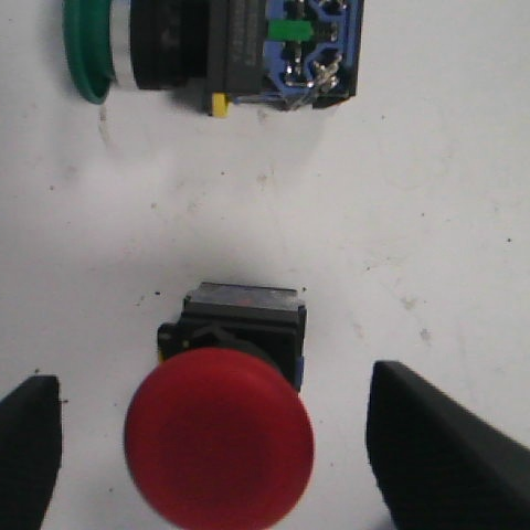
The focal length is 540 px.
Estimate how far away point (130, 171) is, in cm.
17.7
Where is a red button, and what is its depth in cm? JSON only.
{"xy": [219, 435], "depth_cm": 10.6}
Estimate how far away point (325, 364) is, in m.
0.18
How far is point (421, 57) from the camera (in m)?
0.16
